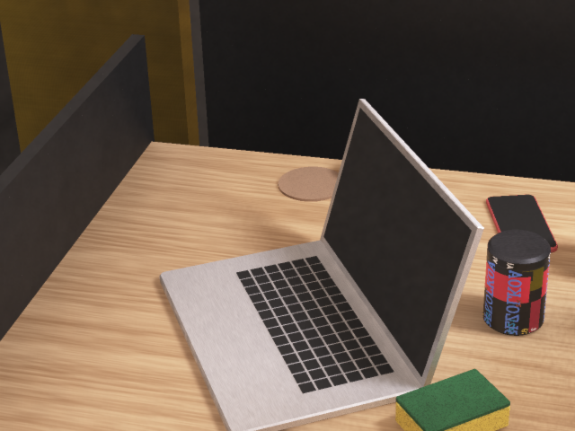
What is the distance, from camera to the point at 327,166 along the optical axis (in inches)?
73.49

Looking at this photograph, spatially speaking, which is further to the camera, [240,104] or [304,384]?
[240,104]

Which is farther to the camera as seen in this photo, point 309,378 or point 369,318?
point 369,318

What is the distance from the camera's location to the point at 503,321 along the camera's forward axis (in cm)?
147.6

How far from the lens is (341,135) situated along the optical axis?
2236 mm

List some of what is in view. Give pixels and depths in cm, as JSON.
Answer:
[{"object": "can", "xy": [516, 282], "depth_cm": 144.3}, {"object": "sponge", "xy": [454, 406], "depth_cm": 132.4}]

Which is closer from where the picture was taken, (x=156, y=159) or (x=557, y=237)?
(x=557, y=237)

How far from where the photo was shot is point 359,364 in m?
1.427

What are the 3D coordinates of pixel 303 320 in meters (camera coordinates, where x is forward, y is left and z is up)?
(1.506, -0.019, -0.128)

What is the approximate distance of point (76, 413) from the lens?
1385 mm

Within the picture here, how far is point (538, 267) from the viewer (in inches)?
56.58

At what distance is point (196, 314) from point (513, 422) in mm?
413

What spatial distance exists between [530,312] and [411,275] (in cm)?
15.8

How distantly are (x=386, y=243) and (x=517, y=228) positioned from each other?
0.276m

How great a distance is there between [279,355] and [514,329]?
0.932 feet

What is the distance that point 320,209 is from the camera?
175.7 centimetres

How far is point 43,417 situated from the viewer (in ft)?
4.532

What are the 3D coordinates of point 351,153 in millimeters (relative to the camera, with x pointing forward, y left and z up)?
(1589, -83, 79)
